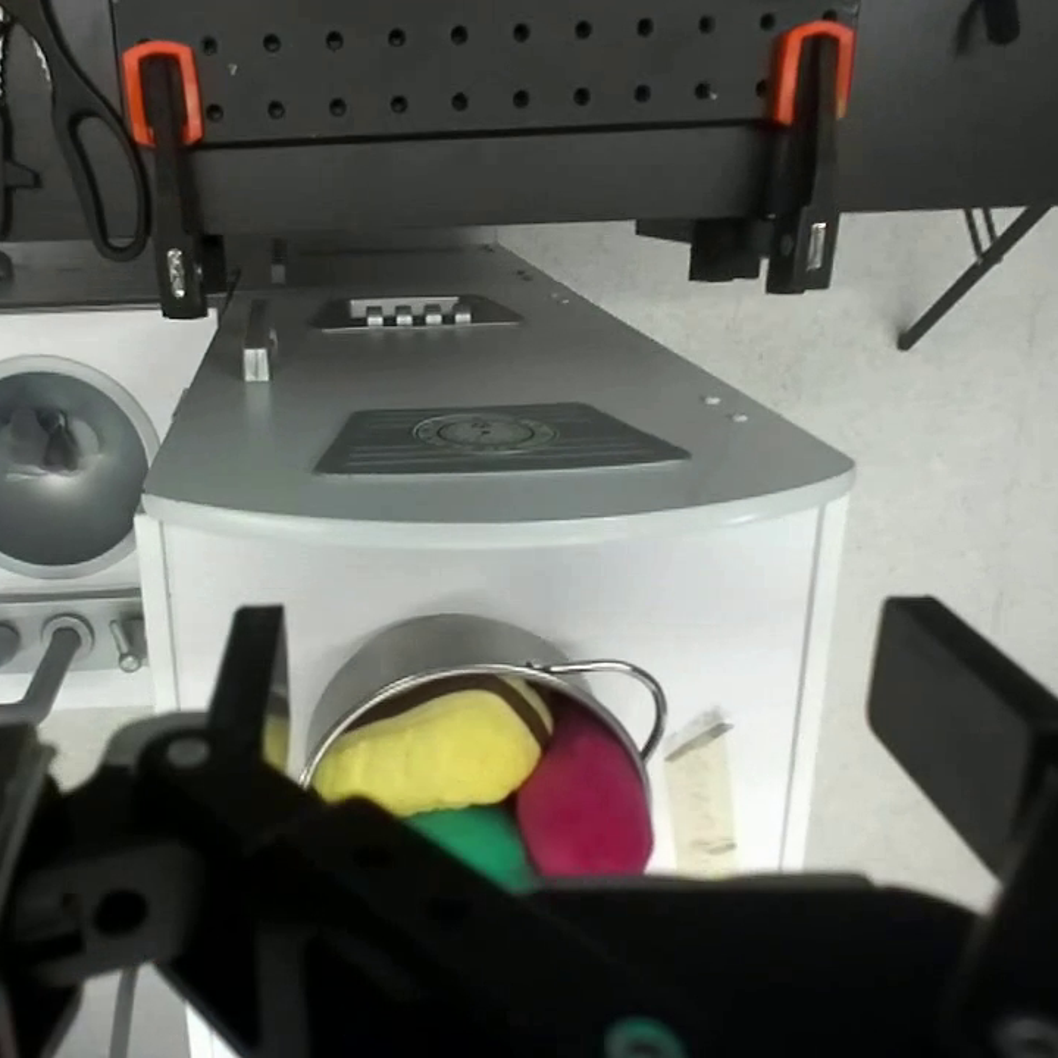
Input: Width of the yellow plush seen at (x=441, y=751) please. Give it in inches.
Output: 1.6 inches
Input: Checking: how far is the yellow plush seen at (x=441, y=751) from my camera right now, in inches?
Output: 13.7 inches
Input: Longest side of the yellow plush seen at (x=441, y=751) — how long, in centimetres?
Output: 7.9 centimetres
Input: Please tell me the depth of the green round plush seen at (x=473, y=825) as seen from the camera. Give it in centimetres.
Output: 36.0 centimetres
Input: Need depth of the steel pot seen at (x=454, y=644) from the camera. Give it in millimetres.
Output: 375 millimetres
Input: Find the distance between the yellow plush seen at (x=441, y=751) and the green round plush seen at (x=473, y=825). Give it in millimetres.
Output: 31 millimetres
